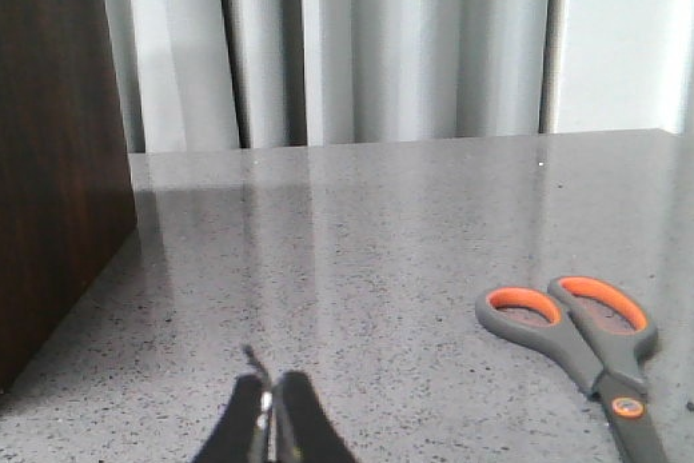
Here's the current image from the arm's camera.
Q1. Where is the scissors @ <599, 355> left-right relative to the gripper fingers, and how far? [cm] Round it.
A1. right: 14

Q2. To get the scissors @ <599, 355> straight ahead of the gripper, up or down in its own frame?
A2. down

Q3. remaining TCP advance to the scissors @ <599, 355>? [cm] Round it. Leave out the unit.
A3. 15

